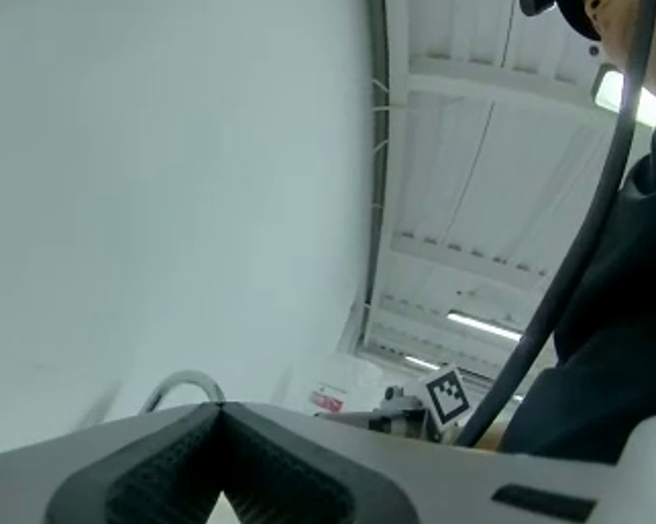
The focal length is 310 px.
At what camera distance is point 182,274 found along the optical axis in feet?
1.696

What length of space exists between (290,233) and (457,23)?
1.508 meters

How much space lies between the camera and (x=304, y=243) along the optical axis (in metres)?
1.210

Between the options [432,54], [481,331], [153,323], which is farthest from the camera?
[481,331]

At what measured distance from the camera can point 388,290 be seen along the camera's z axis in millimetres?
4839

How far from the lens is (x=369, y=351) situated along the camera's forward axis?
7.131 metres

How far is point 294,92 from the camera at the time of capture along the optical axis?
2.603ft

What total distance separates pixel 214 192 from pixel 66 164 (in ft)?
1.031

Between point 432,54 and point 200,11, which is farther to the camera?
point 432,54

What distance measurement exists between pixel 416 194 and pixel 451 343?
3.718 m

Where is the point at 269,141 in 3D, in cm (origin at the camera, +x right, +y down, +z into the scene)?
(-13.1, -29.7, 72.3)

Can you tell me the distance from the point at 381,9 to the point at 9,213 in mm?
1893

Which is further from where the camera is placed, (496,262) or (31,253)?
(496,262)

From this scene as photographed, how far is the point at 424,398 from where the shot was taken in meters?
0.367

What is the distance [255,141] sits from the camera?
0.658 meters

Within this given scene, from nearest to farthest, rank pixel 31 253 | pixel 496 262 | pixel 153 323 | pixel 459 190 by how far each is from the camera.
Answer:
pixel 31 253
pixel 153 323
pixel 459 190
pixel 496 262

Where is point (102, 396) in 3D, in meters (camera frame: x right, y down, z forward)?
(-0.343, 0.226, 0.379)

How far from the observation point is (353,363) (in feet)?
4.488

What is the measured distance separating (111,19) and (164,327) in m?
0.498

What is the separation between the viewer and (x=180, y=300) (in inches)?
20.83

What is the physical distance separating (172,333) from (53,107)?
44.2 centimetres

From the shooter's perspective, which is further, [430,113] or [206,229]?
[430,113]

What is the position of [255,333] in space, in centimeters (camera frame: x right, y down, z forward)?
(-22.2, 23.0, 95.3)
